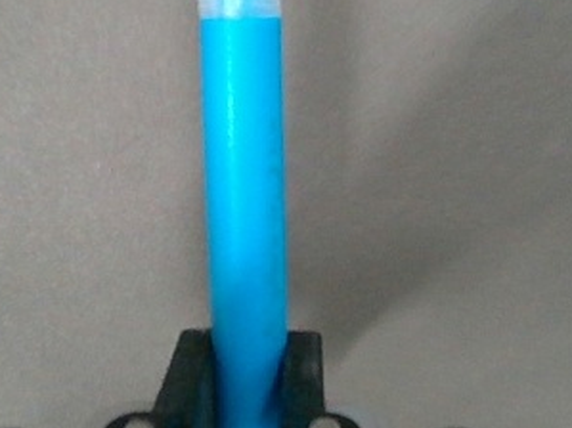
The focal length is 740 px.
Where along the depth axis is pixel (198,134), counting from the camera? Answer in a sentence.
That's 17.8 centimetres.

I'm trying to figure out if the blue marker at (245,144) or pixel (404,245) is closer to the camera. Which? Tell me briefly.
The blue marker at (245,144).

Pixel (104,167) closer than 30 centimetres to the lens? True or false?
True.

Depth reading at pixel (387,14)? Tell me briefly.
Maybe 17.3 centimetres.

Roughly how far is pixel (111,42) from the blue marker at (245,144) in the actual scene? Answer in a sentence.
My estimate is 5.6 centimetres.

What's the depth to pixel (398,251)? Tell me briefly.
Roughly 19.1 centimetres from the viewpoint.

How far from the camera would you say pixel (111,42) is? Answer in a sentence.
It's 17.1 centimetres away.

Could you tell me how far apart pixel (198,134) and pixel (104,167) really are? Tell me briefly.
About 2.4 centimetres apart.

